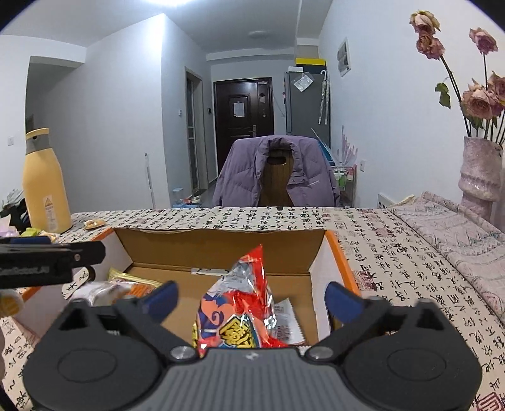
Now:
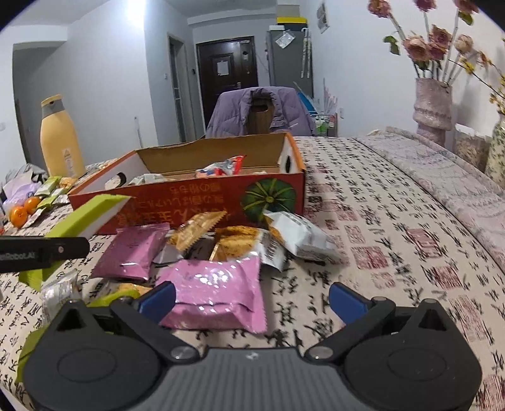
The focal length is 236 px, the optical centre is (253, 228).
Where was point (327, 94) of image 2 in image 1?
[345, 143]
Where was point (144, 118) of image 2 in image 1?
[154, 155]
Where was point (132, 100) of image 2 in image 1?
[144, 135]
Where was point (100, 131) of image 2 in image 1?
[109, 163]
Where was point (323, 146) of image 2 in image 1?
[360, 227]
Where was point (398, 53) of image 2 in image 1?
[448, 105]
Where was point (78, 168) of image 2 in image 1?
[61, 219]
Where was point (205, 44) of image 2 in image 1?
[223, 83]
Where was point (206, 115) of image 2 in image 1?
[220, 158]
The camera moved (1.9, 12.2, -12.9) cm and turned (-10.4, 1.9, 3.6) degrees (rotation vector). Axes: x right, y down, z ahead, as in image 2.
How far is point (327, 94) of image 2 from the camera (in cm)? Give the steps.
Match in image 1: (345, 143)
Lens distortion: too large to triangulate
Depth ≈ 200.5 cm
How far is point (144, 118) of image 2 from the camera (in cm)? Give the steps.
Match in image 1: (154, 155)
Lens distortion: too large to triangulate
Depth ≈ 242.3 cm
